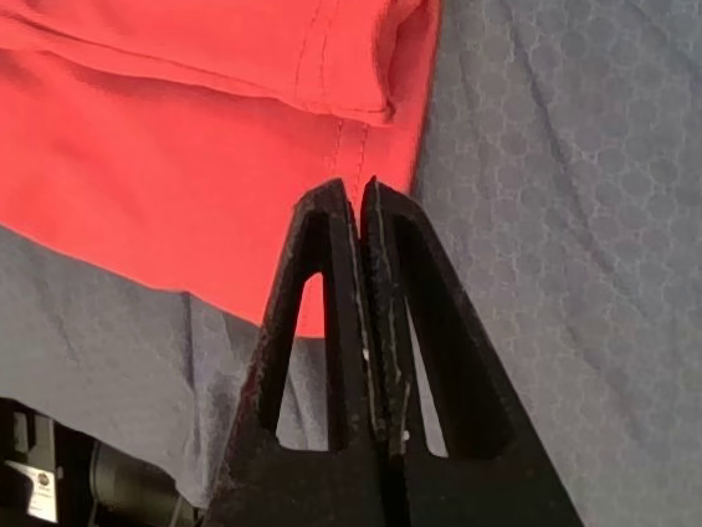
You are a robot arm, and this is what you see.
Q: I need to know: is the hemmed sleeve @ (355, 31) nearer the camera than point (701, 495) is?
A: Yes.
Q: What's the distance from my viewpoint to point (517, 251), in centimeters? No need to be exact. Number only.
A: 22
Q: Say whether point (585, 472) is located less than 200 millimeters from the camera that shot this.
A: No.
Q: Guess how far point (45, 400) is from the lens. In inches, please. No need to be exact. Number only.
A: 13
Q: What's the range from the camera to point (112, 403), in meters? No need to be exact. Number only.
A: 0.32
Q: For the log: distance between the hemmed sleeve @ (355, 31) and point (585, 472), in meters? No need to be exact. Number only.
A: 0.14
